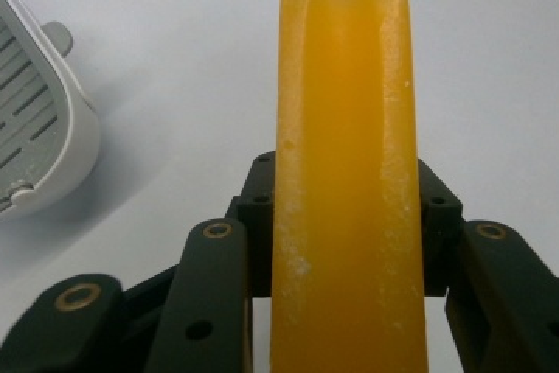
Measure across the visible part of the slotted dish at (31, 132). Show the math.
True size ≈ 9.0 cm
Edge pixels: (42, 25), (42, 207)
Size in the image = 207 − 25 = 182 px
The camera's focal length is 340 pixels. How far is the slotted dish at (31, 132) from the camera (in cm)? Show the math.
Distance from the camera = focal length × true size / size in the image = 340 × 9.0 / 182 = 16.8 cm
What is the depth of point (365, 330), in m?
0.068
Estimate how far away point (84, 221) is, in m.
0.190
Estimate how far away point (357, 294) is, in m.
0.070
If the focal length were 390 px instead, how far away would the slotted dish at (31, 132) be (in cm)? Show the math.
Distance from the camera = focal length × true size / size in the image = 390 × 9.0 / 182 = 19.3 cm
